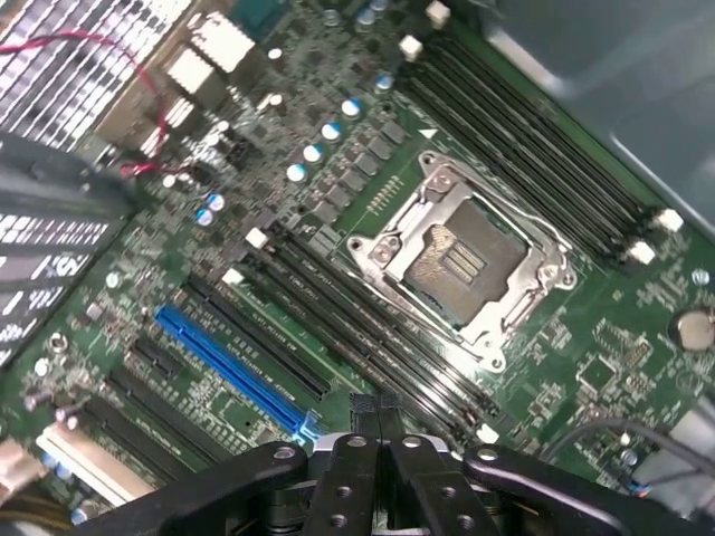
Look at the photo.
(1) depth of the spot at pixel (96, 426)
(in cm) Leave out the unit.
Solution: 21.7
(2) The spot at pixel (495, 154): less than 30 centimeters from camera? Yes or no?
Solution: yes
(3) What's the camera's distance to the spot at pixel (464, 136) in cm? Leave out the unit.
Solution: 21.8
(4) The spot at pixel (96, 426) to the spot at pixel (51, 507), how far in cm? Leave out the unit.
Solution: 5.3
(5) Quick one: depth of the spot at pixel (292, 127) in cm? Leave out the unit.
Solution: 22.1
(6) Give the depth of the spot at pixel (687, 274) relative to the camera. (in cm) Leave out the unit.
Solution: 22.7
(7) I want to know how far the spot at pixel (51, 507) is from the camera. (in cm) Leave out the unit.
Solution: 22.4
